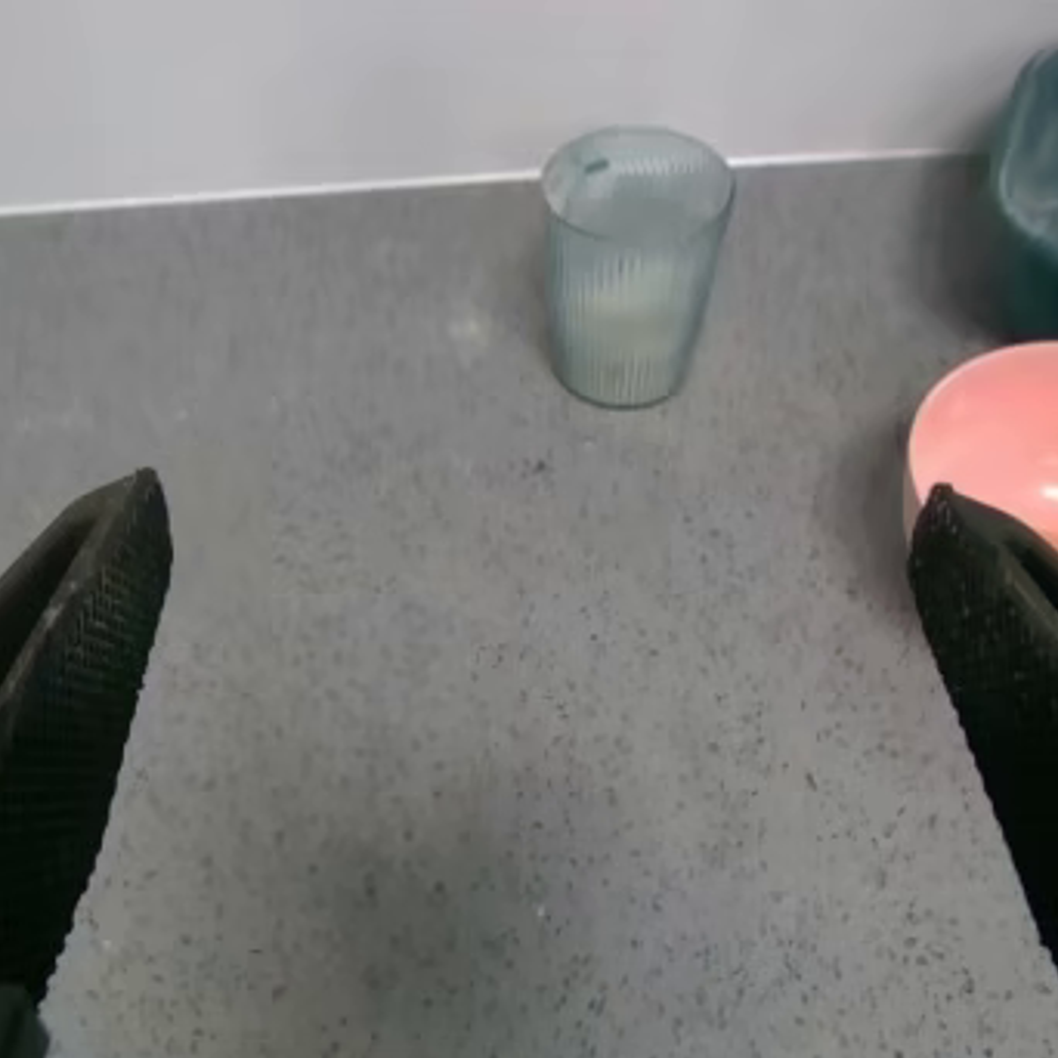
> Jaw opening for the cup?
~0.072 metres
